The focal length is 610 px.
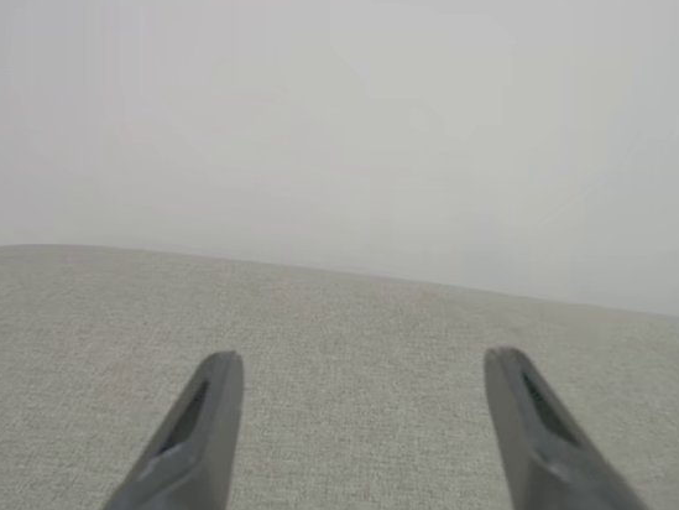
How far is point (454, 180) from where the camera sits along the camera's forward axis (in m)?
0.57

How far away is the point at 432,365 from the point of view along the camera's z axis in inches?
13.46

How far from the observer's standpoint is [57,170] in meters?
0.57

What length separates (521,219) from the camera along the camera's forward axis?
58.0 centimetres

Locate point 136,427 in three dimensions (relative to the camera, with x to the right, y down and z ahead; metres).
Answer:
(-0.098, 0.084, 0.298)

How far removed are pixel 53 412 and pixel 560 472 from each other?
11.68 inches

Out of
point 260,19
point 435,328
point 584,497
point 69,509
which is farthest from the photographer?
point 260,19

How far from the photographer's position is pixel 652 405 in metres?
0.32

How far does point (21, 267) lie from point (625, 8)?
517mm

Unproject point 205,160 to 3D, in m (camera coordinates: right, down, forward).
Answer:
(-0.121, -0.087, 0.567)

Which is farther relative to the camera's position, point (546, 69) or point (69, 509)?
point (546, 69)

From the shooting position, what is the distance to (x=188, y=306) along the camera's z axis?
1.309 feet

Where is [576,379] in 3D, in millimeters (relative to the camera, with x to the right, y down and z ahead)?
(135, 70, 335)

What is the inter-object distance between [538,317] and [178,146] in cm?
35.0

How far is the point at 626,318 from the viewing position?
0.40 metres

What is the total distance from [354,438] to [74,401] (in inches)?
5.74

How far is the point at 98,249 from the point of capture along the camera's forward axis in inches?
18.85

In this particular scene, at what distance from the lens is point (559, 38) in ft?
1.68

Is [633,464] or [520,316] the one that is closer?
[633,464]

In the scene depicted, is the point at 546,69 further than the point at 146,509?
Yes

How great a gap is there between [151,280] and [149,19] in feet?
0.75

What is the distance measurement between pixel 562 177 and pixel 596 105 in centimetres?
7.0

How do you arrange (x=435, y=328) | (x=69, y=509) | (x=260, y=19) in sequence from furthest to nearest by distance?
(x=260, y=19) > (x=435, y=328) > (x=69, y=509)
